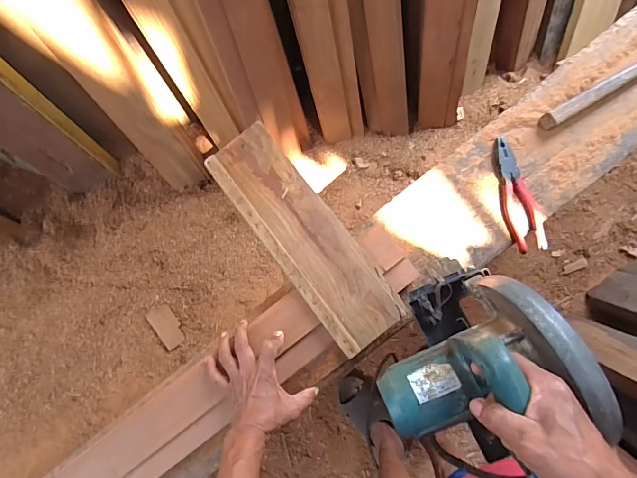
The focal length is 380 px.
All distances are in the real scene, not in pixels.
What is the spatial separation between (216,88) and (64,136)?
362 mm

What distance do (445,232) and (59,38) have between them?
0.70 m

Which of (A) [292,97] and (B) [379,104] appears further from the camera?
(B) [379,104]

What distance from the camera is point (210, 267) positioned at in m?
0.90

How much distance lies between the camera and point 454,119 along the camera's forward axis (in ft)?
3.43

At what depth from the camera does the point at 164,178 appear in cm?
91.0

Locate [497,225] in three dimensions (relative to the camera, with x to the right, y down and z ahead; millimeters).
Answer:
(292, -22, 635)

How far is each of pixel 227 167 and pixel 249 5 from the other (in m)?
0.26

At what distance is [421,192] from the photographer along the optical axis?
0.66 meters

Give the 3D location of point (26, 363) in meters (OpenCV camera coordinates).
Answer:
(-0.614, 0.261, 0.774)

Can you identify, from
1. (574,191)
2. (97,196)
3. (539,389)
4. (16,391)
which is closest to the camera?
(539,389)

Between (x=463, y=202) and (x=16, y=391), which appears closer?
(x=463, y=202)

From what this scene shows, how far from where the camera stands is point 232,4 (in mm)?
581

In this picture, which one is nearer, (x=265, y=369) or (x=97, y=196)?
(x=265, y=369)

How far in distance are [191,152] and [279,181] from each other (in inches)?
13.79

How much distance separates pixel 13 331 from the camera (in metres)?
0.79

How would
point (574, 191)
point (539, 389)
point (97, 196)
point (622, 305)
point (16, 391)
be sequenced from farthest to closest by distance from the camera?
1. point (622, 305)
2. point (97, 196)
3. point (16, 391)
4. point (574, 191)
5. point (539, 389)

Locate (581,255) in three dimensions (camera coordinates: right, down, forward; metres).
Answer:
(0.769, 0.050, 1.149)

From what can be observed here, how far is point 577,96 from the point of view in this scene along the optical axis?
628 millimetres

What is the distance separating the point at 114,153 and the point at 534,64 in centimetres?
116.2

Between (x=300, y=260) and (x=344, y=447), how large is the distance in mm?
842

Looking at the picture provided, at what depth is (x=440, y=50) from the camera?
2.687 feet

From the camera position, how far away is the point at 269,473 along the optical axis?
3.888 ft
